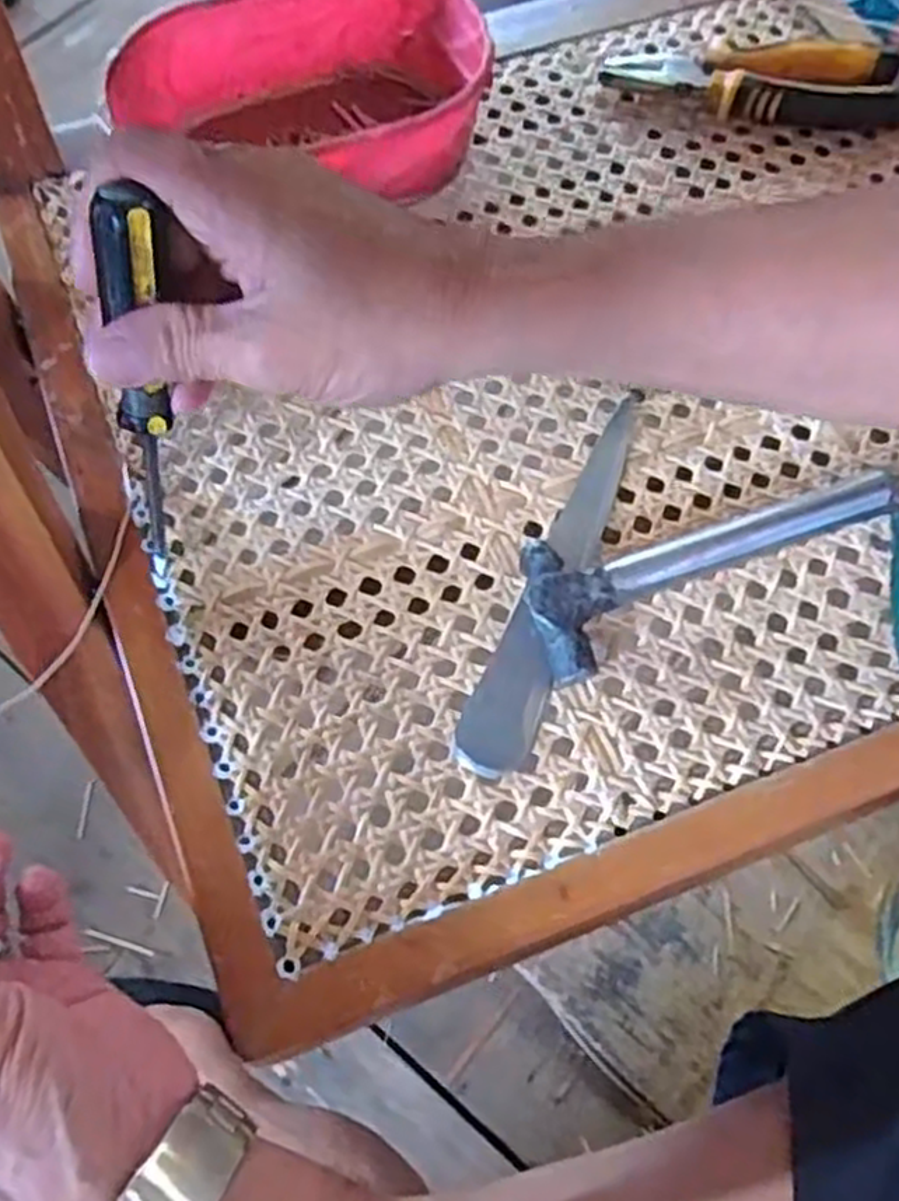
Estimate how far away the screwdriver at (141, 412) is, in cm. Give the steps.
Edges: (154, 195), (154, 561)
Real span across the view ~ 13.5 cm
Span in the image = 561 - 195 = 366 px
Focal length ~ 960 px
Depth = focal length * real span / span in the image = 960 * 13.5 / 366 = 35.4 cm
